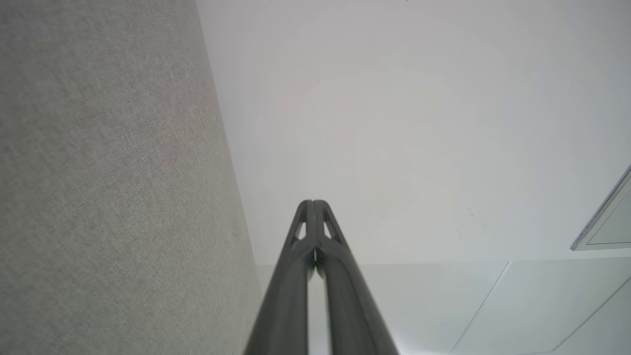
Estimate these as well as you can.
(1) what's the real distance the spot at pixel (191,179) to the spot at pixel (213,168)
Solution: The 3D distance between the spot at pixel (191,179) and the spot at pixel (213,168) comes to 0.053m.
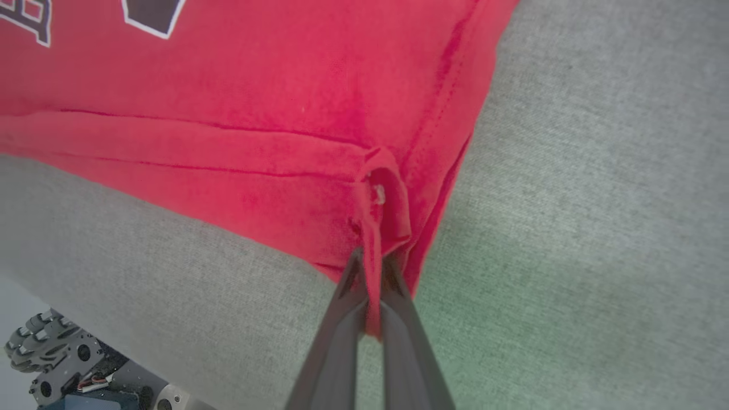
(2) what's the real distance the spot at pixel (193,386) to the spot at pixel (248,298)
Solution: The 3D distance between the spot at pixel (193,386) and the spot at pixel (248,298) comes to 0.065m.
